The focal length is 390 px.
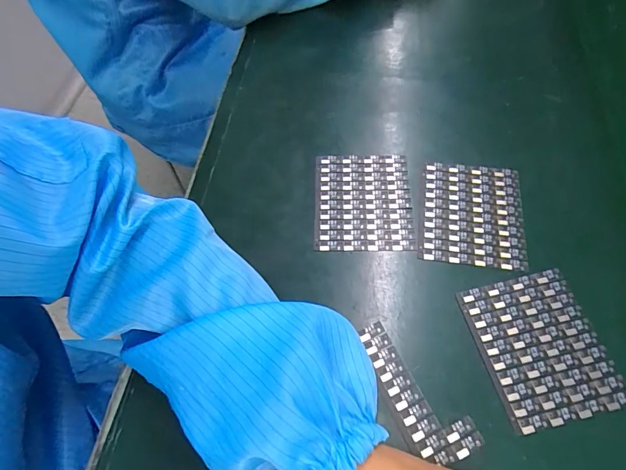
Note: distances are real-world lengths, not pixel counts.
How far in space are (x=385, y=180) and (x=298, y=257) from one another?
10.7 cm

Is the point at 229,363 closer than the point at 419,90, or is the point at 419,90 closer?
the point at 229,363

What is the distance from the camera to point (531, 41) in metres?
0.43

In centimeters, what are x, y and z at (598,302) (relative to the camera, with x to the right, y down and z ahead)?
(21.5, 5.1, 29.3)

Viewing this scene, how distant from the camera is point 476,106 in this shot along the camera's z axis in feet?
1.28

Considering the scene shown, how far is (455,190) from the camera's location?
0.34m

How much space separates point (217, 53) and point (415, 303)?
587mm

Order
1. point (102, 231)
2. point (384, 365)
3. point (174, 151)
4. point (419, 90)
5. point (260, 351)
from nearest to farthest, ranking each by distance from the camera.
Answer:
point (260, 351)
point (102, 231)
point (384, 365)
point (419, 90)
point (174, 151)

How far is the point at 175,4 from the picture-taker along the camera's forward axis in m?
0.61

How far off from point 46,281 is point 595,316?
0.36 meters

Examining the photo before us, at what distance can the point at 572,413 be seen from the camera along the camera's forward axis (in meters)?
0.26

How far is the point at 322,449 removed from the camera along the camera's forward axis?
186mm

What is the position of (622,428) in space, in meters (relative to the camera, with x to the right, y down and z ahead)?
(0.199, 0.124, 0.250)

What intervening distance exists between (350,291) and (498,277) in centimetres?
11.6

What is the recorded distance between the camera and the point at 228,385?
0.663 feet

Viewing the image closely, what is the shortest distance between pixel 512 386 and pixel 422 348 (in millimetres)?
63

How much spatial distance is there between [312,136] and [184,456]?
28.7 centimetres

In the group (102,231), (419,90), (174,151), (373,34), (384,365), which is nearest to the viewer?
(102,231)

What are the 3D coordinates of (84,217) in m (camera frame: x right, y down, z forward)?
(-0.128, -0.010, 0.218)

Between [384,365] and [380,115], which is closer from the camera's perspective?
[384,365]

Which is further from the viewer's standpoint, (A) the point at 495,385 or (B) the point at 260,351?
(A) the point at 495,385

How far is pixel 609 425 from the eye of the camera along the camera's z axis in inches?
9.88

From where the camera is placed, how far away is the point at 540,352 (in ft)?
0.90
